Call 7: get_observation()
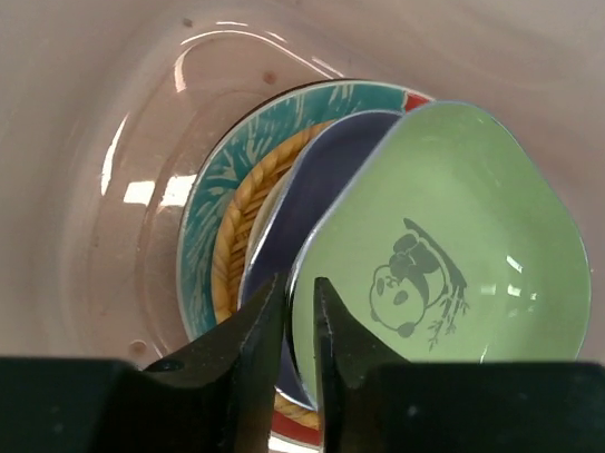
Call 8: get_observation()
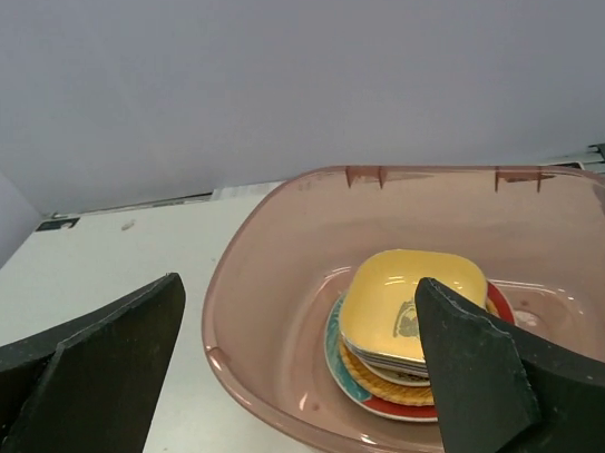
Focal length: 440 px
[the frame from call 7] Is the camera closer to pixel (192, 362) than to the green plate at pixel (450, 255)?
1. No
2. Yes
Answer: 2
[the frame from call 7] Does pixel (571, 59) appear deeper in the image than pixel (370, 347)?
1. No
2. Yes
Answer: 2
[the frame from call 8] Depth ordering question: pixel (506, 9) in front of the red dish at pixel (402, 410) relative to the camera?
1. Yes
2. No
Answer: 2
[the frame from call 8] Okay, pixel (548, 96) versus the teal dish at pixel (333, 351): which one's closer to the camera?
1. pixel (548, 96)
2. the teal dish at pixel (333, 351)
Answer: 2
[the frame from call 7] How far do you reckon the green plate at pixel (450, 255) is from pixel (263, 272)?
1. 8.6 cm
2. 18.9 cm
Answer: 1
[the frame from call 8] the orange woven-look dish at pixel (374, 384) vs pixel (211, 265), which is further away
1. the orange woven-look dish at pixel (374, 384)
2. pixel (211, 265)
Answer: 2
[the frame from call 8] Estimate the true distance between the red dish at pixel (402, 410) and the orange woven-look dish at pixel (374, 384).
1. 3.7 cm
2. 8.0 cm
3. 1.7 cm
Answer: 1
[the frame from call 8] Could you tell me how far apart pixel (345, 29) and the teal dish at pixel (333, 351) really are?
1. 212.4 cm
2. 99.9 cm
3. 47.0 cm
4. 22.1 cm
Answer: 3
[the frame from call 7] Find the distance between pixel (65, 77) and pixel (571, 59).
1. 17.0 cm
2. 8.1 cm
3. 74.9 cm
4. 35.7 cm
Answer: 4
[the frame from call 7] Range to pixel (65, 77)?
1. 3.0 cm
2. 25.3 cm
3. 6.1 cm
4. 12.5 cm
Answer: 2
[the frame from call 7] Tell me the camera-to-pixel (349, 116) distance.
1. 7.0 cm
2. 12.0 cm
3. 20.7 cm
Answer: 3
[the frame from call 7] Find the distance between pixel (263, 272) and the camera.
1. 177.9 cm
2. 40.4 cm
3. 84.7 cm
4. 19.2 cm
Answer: 4
